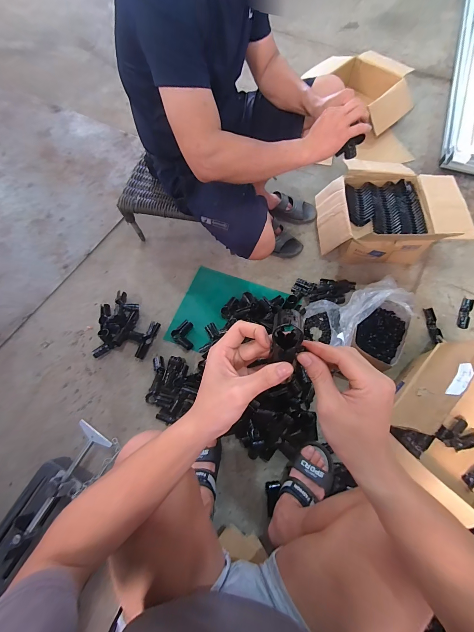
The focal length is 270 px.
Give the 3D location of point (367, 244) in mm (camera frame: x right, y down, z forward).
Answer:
(449, -248, 932)

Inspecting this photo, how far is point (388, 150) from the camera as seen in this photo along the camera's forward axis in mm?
1249

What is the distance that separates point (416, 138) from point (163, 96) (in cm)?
134.3

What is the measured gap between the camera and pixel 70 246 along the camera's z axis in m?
1.069

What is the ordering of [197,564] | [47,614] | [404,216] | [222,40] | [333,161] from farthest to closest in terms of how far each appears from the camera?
1. [333,161]
2. [404,216]
3. [222,40]
4. [197,564]
5. [47,614]

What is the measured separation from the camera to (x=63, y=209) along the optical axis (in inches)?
45.54

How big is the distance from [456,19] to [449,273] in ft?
6.302

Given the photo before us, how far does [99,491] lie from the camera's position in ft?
1.008

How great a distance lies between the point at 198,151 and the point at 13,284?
2.878ft

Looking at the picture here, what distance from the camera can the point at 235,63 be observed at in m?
0.676

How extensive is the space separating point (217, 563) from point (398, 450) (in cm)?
47.4

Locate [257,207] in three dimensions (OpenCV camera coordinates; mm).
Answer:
(52, -272, 674)

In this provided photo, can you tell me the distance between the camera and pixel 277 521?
0.614 metres

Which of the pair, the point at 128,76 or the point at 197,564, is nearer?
the point at 197,564

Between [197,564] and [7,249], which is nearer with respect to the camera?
[197,564]

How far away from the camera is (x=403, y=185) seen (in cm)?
103.9

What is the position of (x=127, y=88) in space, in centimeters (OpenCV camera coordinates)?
(-27.1, -56.5, 67.1)

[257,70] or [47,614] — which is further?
[257,70]

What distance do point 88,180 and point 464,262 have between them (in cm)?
158.0

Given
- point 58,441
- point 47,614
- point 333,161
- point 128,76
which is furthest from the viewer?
point 333,161

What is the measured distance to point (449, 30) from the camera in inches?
65.31

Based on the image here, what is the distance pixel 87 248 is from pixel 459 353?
1266 millimetres

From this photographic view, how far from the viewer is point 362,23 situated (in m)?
1.775
